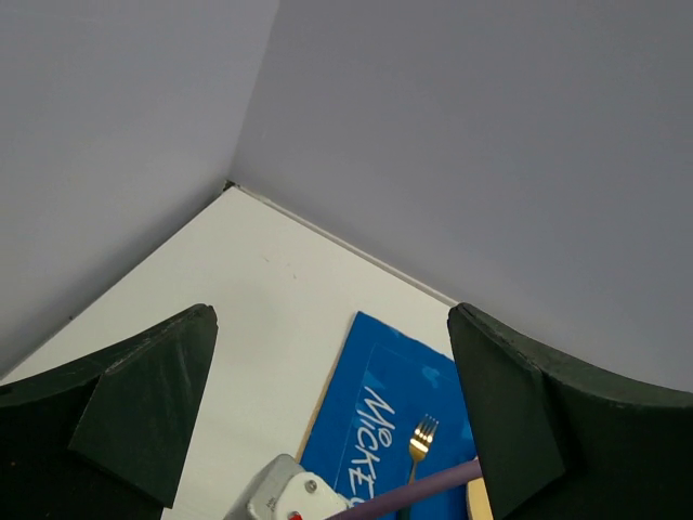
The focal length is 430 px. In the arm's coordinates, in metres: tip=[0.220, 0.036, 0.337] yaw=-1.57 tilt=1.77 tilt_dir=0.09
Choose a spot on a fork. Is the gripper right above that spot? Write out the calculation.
Fork: at (419, 439)
Where the gripper would land: below the picture
Error right in the picture ≈ 0.248 m
Error up in the picture ≈ 0.173 m
Picture right, in the arm's axes = (cos(yaw), sin(yaw)) = (cos(-1.57), sin(-1.57)) = (0.001, -1.000)
Picture up, in the arm's axes = (-sin(yaw), cos(yaw)) = (1.000, 0.001)
Move = error right × picture right + error up × picture up = 0.248 × (0.001, -1.000) + 0.173 × (1.000, 0.001) = (0.173, -0.248) m
New position = tip + move = (0.220, 0.036) + (0.173, -0.248) = (0.393, -0.212) m
Length of the move = √(0.173² + (-0.248)²) = 0.302 m
Lined up (within 0.02 m)? 0.302 ≥ 0.02, so no
